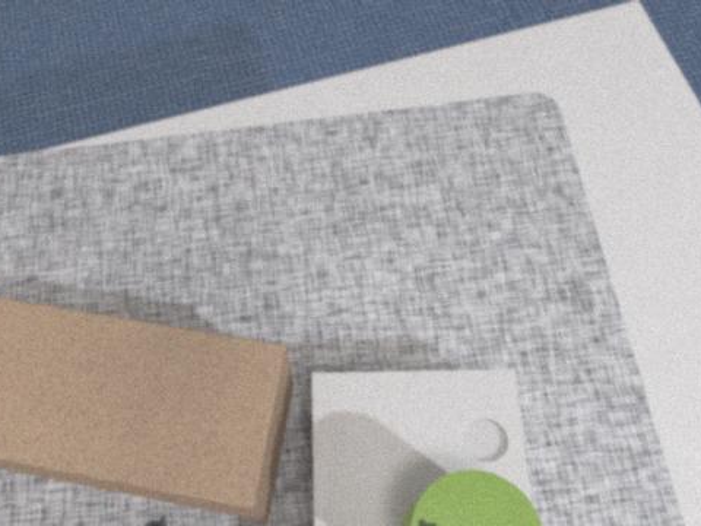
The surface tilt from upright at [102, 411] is 90°.
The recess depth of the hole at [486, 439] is 0.4 cm.
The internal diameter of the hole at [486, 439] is 1.9 cm.
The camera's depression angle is 67°.
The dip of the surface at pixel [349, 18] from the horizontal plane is 0°.
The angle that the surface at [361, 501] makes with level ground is 0°.
